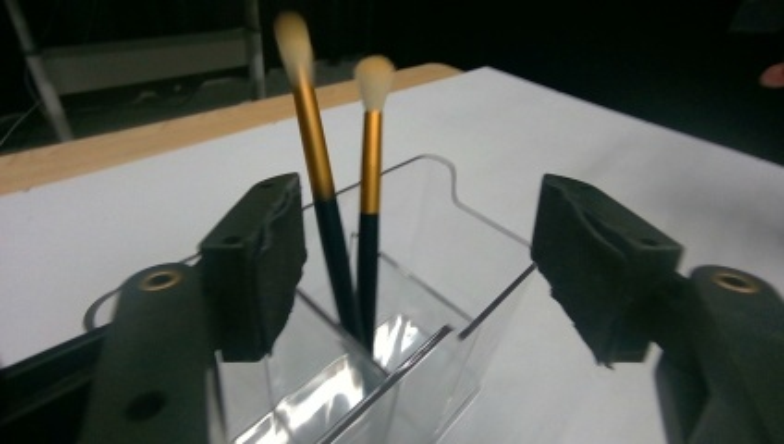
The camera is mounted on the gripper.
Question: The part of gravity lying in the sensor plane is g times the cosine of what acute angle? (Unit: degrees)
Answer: 37 deg

